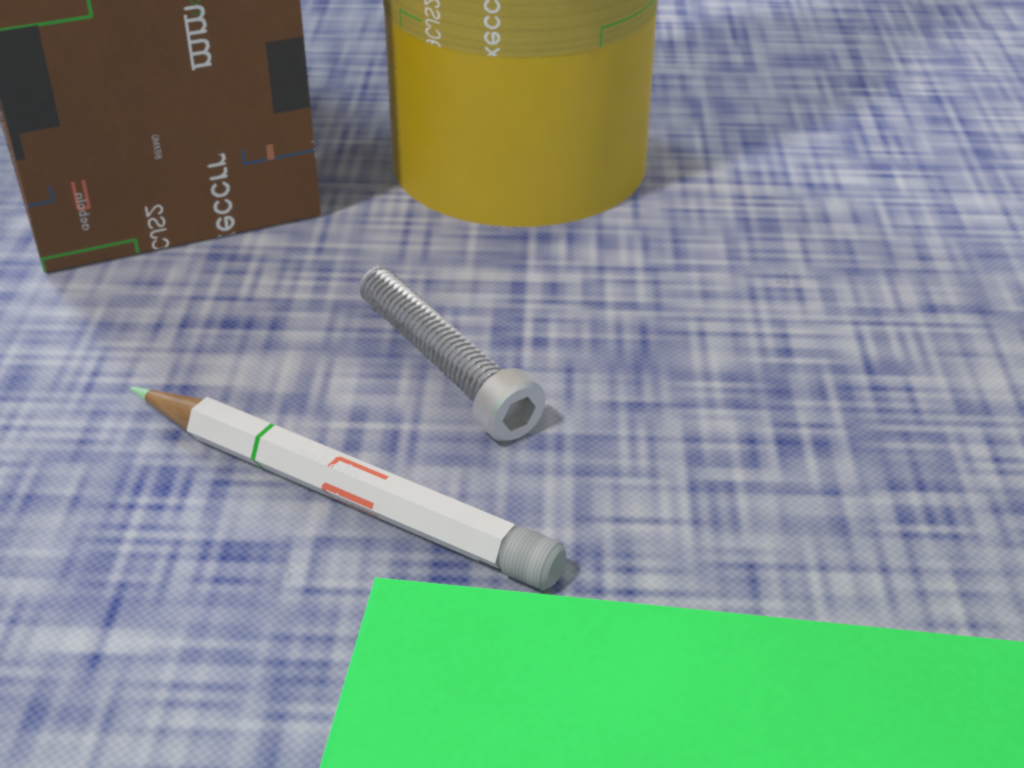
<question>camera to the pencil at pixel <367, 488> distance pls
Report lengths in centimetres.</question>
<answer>about 22 cm</answer>
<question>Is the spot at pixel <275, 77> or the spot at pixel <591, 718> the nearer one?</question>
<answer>the spot at pixel <591, 718></answer>
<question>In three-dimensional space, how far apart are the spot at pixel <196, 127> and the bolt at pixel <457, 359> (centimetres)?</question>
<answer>about 8 cm</answer>
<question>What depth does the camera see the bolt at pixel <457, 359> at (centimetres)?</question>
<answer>about 25 cm</answer>
